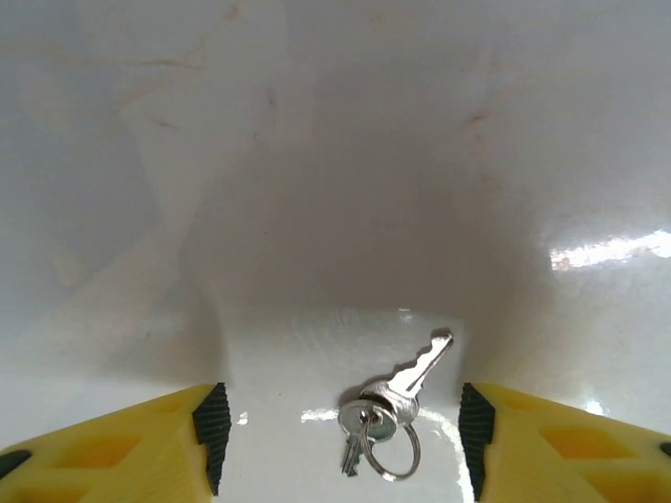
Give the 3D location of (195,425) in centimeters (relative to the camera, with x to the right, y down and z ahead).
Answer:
(-2.6, 3.2, 7.6)

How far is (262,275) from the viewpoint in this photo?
85 millimetres

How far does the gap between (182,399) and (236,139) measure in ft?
0.171

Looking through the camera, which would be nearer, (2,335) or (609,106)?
(609,106)

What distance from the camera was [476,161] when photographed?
0.233 feet

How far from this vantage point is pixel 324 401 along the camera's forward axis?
99 mm

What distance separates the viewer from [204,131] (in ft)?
0.237

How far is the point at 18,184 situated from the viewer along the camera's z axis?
79 mm

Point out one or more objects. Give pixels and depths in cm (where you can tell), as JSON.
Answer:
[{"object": "thin metal ring", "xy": [396, 458]}, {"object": "pale table", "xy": [315, 157], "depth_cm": 7.3}]

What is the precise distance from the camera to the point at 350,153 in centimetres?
7.2

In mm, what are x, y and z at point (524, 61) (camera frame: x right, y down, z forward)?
(29, -29, 63)

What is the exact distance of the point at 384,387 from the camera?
0.095 m

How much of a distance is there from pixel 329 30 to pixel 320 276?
4.4cm

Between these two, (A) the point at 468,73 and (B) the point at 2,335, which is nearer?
(A) the point at 468,73

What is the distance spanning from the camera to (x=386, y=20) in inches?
2.45

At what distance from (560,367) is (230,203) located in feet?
0.256

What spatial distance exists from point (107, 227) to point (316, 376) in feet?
0.181
